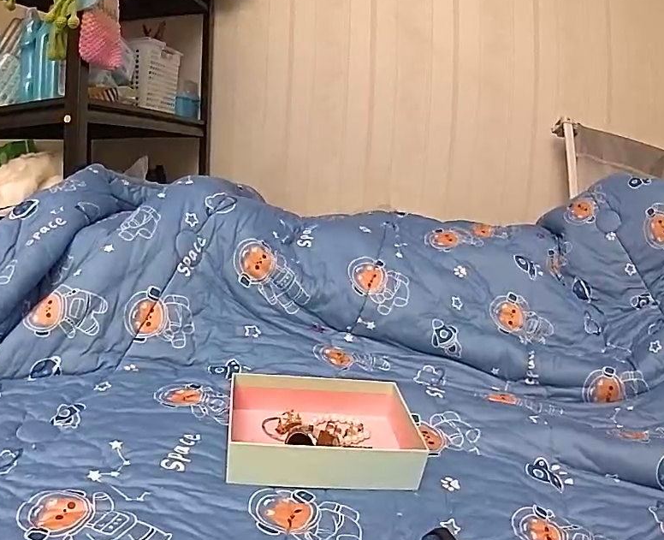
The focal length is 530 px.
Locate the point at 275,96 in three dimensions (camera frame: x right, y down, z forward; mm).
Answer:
(-162, -582, 1683)

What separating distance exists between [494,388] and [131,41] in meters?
1.219

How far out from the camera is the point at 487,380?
0.811 m

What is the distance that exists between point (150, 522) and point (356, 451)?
20.3cm

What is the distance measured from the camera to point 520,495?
19.68 inches

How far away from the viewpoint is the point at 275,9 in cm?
162.3

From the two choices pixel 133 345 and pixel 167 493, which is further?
pixel 133 345

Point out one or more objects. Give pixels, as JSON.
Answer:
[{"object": "jewelry box", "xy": [327, 439]}]

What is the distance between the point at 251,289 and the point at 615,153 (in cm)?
125.2

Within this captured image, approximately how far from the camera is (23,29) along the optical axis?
0.973 m

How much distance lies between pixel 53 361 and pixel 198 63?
1.330 meters

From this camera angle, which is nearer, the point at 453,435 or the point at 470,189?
the point at 453,435

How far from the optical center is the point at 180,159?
5.681 feet

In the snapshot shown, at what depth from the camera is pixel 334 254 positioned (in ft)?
2.916

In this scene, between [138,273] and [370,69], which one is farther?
[370,69]

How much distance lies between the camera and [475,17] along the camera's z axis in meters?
1.535

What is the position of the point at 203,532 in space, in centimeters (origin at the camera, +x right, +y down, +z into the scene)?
(-9.9, 21.1, 37.6)

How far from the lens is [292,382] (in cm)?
60.8
